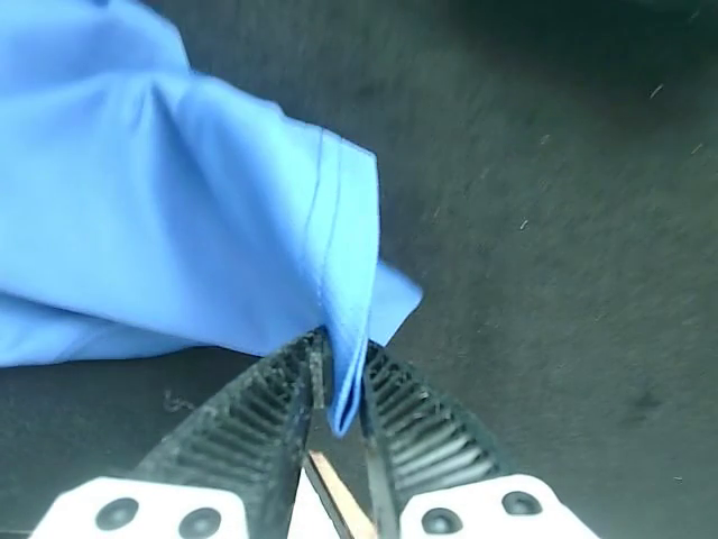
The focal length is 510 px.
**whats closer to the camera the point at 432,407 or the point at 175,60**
point at 432,407

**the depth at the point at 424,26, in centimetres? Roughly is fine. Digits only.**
20

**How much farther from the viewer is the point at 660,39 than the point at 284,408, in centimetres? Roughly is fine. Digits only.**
11

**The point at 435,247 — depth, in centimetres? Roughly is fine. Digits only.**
22

